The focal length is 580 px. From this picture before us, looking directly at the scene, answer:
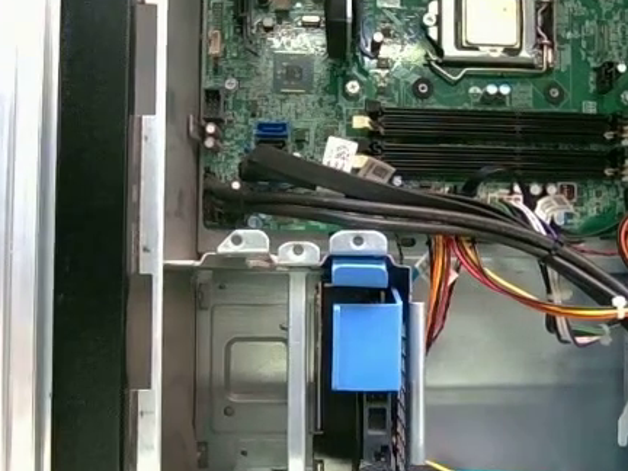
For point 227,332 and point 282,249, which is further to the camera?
point 227,332

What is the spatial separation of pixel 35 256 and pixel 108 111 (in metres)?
0.206

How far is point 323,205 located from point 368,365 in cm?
9.5

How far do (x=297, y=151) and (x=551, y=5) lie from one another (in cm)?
16.8

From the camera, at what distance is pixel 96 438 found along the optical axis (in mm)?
154

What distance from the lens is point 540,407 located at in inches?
12.70

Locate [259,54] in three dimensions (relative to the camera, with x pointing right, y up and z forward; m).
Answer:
(-0.029, 0.099, 0.324)

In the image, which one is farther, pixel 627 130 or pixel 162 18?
pixel 627 130

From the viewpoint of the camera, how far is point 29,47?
0.345 metres

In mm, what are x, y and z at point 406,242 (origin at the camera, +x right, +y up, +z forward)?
(43, -3, 266)

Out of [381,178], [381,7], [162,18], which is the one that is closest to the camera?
[162,18]

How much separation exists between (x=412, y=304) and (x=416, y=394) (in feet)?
0.095

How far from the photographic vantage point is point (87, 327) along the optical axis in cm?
15.6

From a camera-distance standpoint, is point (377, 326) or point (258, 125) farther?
point (258, 125)

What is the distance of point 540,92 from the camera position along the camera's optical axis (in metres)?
0.319

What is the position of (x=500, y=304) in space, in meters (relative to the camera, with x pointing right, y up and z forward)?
(0.110, -0.040, 0.328)

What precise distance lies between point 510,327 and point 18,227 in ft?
0.942

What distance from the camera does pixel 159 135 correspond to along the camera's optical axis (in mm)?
167

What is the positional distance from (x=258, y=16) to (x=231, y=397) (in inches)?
8.32

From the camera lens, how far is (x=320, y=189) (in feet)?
0.829

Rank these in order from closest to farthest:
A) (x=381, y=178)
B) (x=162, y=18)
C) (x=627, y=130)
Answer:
(x=162, y=18), (x=381, y=178), (x=627, y=130)

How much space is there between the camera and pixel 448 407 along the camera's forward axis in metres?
0.323

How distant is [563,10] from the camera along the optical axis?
32.3cm
